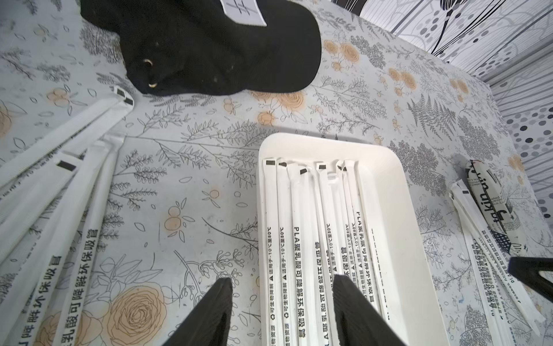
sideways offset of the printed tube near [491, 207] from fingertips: Right: 35 cm.
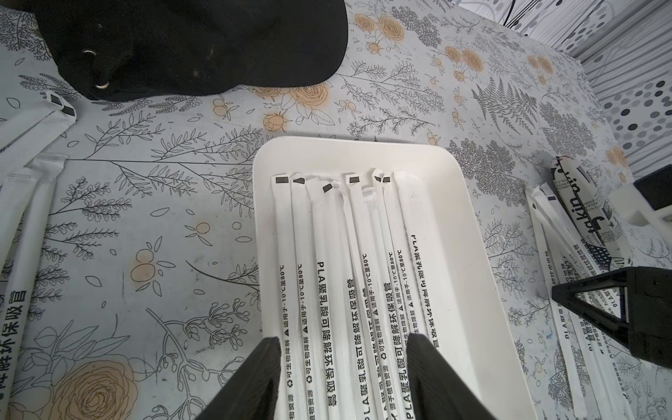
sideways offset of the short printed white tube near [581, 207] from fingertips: Right: 32 cm.
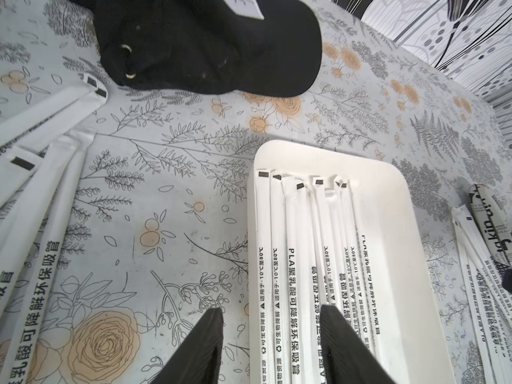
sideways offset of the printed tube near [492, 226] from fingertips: Right: 35 cm.
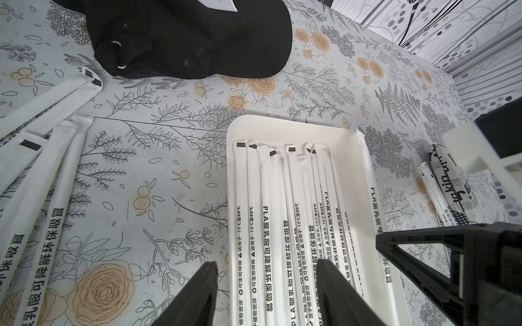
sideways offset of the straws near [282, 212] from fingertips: Right: 2 cm.
